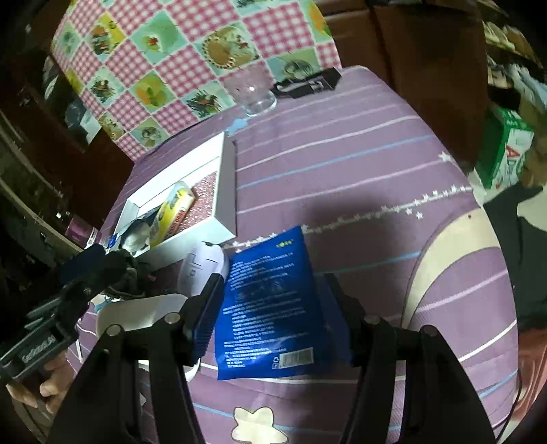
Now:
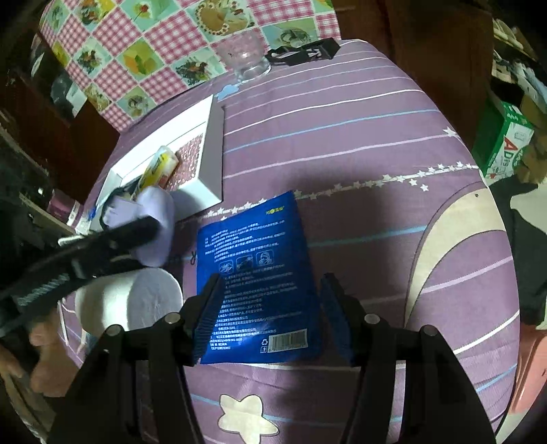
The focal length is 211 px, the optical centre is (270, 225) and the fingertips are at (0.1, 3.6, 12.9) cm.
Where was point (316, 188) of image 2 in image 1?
[321, 221]
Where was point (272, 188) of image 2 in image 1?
[282, 222]
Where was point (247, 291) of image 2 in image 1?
[260, 316]
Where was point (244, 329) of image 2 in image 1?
[258, 348]
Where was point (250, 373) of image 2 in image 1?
[263, 387]
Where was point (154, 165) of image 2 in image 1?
[172, 200]
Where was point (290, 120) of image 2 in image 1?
[297, 155]
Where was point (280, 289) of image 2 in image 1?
[289, 313]
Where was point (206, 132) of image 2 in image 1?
[220, 169]
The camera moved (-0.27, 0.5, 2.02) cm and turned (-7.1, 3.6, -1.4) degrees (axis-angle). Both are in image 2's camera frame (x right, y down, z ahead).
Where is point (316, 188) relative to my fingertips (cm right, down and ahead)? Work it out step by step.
Same point in image 1: (321, 221)
Lens distortion: small
Without the rotation = (321, 221) rotated by (7.1, -3.6, 1.4) degrees = (308, 196)
Shift in x = 308 - 316 = -8 px, too small to triangulate
Estimated depth ≈ 16.7 cm
Right of the camera ≈ 3.7 cm
Down from the camera ≈ -3.1 cm
From the fingertips = (right, down, depth) - fingertips = (3.7, -3.1, 16.7) - (0.1, 3.6, 12.9) = (3.6, -6.7, 3.8) cm
Would the fingertips close on that exact spot? no
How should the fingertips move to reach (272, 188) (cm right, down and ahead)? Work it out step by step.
Same point in image 1: (282, 222)
Lens distortion: small
Without the rotation = (282, 222) rotated by (7.1, -3.6, 1.4) degrees = (269, 196)
Shift in y = 196 - 188 = 8 px, too small to triangulate
Estimated depth ≈ 18.4 cm
Right of the camera = (x - centre x) * depth / focal length = (272 - 270) * 18.4 / 211 = 0.2 cm
Down from the camera = (y - centre y) * depth / focal length = (188 - 225) * 18.4 / 211 = -3.2 cm
From the fingertips = (right, down, depth) - fingertips = (0.2, -3.2, 18.4) - (0.1, 3.6, 12.9) = (0.1, -6.8, 5.5) cm
Would the fingertips close on that exact spot? no
